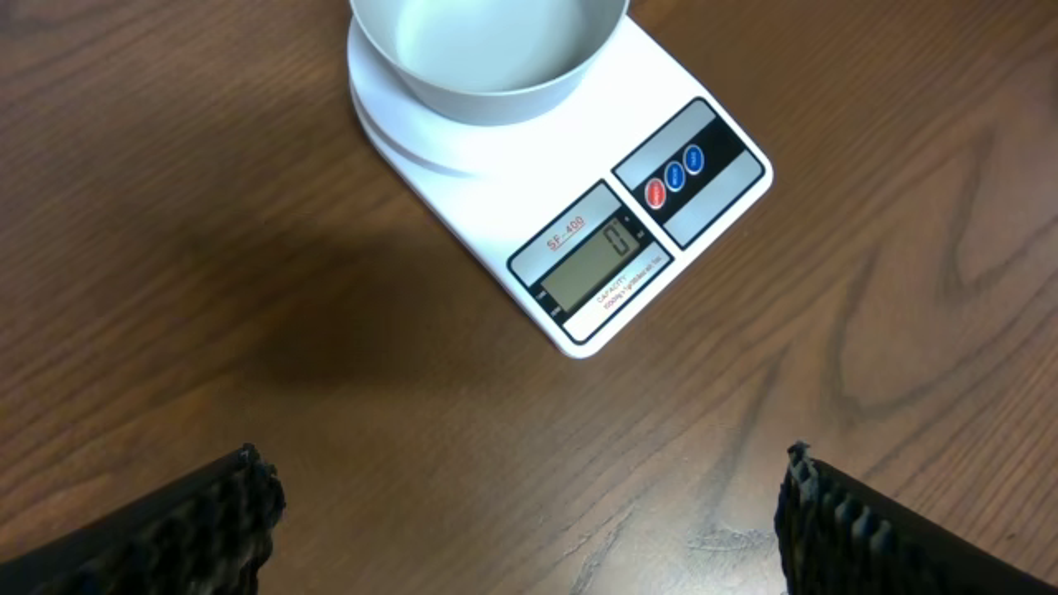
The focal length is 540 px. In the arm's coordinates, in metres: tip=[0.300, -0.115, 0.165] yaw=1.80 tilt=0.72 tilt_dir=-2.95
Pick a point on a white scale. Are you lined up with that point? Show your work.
White scale: at (586, 195)
Spot straight below the gripper: (519, 457)
Gap right in the picture: about 0.031 m
Gap up in the picture: about 0.126 m
Picture right, in the arm's axes = (cos(yaw), sin(yaw)) = (cos(1.80), sin(1.80)) = (-0.227, 0.974)
Picture up, in the arm's axes = (-sin(yaw), cos(yaw)) = (-0.974, -0.227)
Move = gap right * picture right + gap up * picture up = 0.031 * (-0.227, 0.974) + 0.126 * (-0.974, -0.227) = (-0.130, 0.002) m
New position = tip + move = (0.300, -0.115) + (-0.130, 0.002) = (0.170, -0.113) m
Distance to move = sqrt((-0.130)^2 + 0.002^2) = 0.130 m
Lined up (within 0.02 m)? 0.130 >= 0.02, so no
